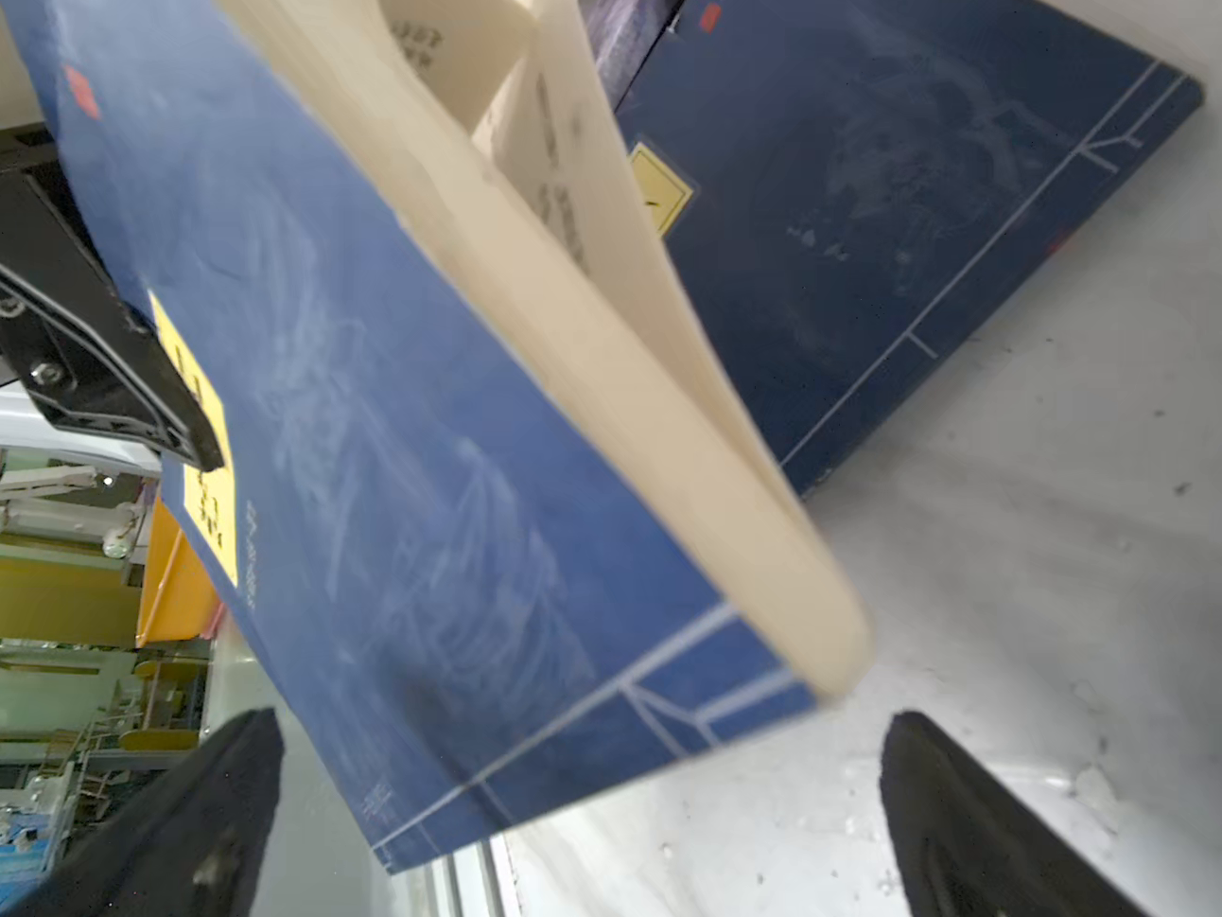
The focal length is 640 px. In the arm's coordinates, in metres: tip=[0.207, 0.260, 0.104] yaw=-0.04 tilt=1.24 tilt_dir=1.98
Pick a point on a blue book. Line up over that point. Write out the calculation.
Blue book: pixel (883, 125)
Spot straight below the gripper: (582, 745)
Offset right in the image ~ 0.049 m
Offset up in the image ~ 0.131 m
Image right, in the arm's axes = (cos(yaw), sin(yaw)) = (cos(-0.04), sin(-0.04)) = (0.999, -0.040)
Image up, in the arm's axes = (-sin(yaw), cos(yaw)) = (0.040, 0.999)
Move = offset right * image right + offset up * image up = 0.049 * (0.999, -0.040) + 0.131 * (0.040, 0.999) = (0.054, 0.129) m
New position = tip + move = (0.207, 0.260) + (0.054, 0.129) = (0.261, 0.389) m
Distance to move = sqrt(0.054**2 + 0.129**2) = 0.140 m
Lined up already (within 0.02 m)? 0.140 >= 0.02, so no
